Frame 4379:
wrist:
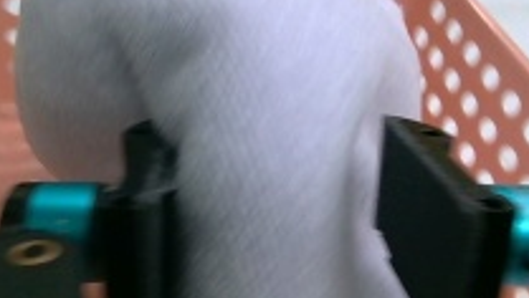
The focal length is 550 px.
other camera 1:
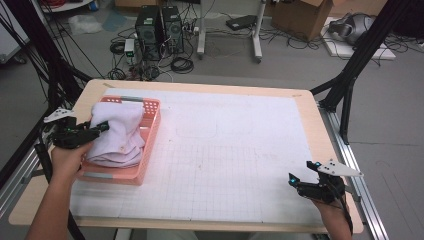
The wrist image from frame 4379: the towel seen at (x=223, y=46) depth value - 3.4 in
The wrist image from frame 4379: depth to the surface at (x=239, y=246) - 3.2 in
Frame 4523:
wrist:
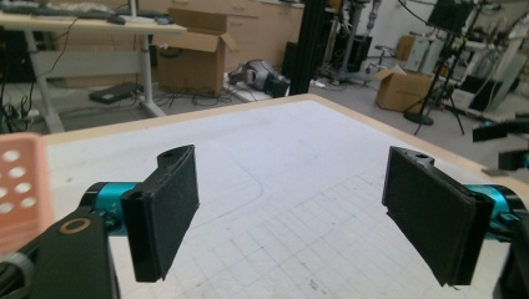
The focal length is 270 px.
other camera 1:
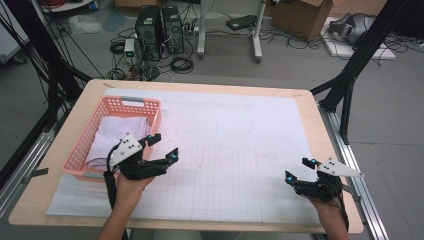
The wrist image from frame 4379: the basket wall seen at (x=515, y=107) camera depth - 8.8 in
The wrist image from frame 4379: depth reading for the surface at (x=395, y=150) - 3.7 in
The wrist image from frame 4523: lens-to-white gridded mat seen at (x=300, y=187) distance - 13.7 in
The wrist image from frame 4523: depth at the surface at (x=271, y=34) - 117.9 in
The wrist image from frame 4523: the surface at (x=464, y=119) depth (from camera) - 109.5 in
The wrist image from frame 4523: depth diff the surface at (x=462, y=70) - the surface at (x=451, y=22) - 17.6 in
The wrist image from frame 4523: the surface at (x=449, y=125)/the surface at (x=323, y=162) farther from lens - the surface at (x=449, y=125)
